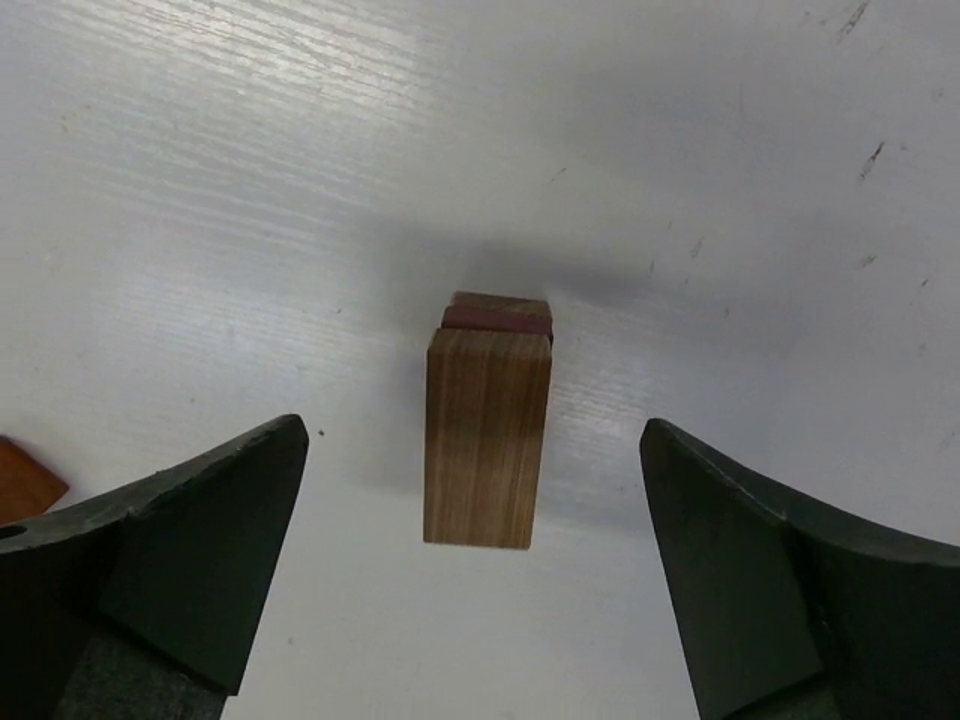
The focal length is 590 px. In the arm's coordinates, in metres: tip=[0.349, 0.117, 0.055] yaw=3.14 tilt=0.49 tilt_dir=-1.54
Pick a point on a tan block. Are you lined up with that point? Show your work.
Tan block: at (480, 458)
Spot straight below the gripper: (470, 431)
Error right in the image ≈ 0.003 m
Error up in the image ≈ -0.007 m
Image right, in the arm's axes = (cos(yaw), sin(yaw)) = (cos(3.14), sin(3.14)) = (-1.000, 0.002)
Image up, in the arm's axes = (-sin(yaw), cos(yaw)) = (-0.002, -1.000)
Move = error right × image right + error up × image up = 0.003 × (-1.000, 0.002) + (-0.007) × (-0.002, -1.000) = (-0.003, 0.007) m
Goal = tip + move = (0.349, 0.117) + (-0.003, 0.007) = (0.346, 0.124) m
Length of the move = √((-0.003)² + 0.007²) = 0.008 m
Lined up (within 0.02 m)? 0.008 < 0.02, so yes
